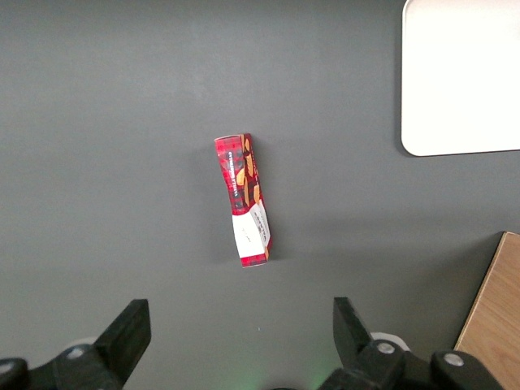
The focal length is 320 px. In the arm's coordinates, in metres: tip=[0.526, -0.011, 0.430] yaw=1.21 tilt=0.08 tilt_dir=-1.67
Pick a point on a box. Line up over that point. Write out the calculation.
Box: at (236, 154)
Going straight down, the gripper lands at: (271, 184)
Offset right in the image: about -0.050 m
Offset up in the image: about 0.060 m
Image right, in the arm's axes = (cos(yaw), sin(yaw)) = (cos(1.21), sin(1.21)) = (0.353, 0.936)
Image up, in the arm's axes = (-sin(yaw), cos(yaw)) = (-0.936, 0.353)
Move = offset right * image right + offset up * image up = -0.050 * (0.353, 0.936) + 0.060 * (-0.936, 0.353) = (-0.074, -0.026) m
New position = tip + move = (0.526, -0.011) + (-0.074, -0.026) = (0.452, -0.037) m
Length of the move = sqrt((-0.074)^2 + (-0.026)^2) = 0.078 m
Lined up already (within 0.02 m)? 0.078 >= 0.02, so no
